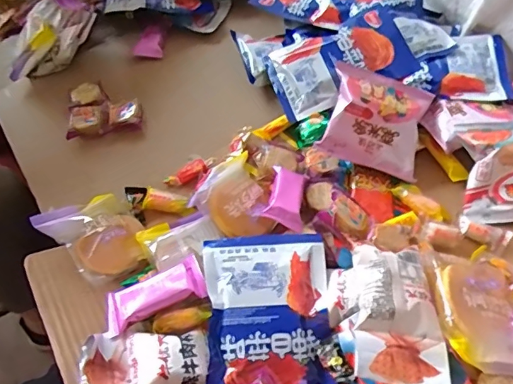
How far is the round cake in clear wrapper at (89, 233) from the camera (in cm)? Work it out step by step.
Edges: (30, 218), (147, 262)
Physical span ~ 13.1 cm
Span in the image = sqrt((147 - 30)**2 + (262 - 218)**2) = 125 px
Focal length ~ 470 px
Distance = focal length * physical span / span in the image = 470 * 13.1 / 125 = 49.3 cm
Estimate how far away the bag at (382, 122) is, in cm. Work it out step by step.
Edges: (315, 144), (414, 177)
Physical span ~ 12.1 cm
Span in the image = sqrt((414 - 315)**2 + (177 - 144)**2) = 104 px
Distance = focal length * physical span / span in the image = 470 * 12.1 / 104 = 54.7 cm
